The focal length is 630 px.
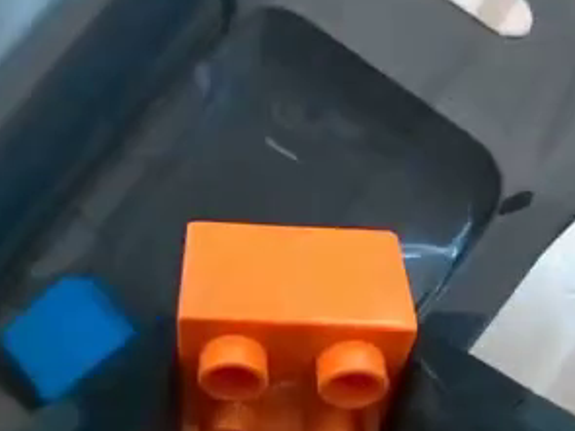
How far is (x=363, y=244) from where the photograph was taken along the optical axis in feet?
0.31

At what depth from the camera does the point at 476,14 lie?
23.6 cm

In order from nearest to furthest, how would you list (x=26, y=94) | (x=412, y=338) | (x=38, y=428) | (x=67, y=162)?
(x=38, y=428) → (x=412, y=338) → (x=26, y=94) → (x=67, y=162)

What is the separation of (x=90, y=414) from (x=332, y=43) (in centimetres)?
18.9

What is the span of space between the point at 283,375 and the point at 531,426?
0.03 metres

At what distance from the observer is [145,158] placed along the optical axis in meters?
0.22

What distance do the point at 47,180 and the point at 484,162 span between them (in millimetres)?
150

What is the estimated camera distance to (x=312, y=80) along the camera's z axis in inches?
9.00

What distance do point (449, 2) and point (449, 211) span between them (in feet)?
0.25

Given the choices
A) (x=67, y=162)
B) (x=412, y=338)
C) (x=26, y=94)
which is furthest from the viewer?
(x=67, y=162)

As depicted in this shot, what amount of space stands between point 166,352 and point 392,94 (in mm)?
165

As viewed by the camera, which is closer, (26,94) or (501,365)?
(26,94)

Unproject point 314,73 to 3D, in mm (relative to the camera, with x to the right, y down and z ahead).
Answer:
(9, -51, 229)

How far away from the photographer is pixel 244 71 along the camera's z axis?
22.8 cm

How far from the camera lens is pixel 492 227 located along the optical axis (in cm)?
21.9

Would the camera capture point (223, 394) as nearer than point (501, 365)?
Yes

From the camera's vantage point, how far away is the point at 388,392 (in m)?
0.09

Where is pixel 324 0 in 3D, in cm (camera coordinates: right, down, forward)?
(1.3, -7.8, 23.4)

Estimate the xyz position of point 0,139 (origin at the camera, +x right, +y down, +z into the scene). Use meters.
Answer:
(-0.085, -0.023, 0.179)

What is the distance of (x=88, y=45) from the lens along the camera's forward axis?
0.612ft

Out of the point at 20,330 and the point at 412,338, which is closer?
the point at 412,338

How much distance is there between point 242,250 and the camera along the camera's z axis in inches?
3.55
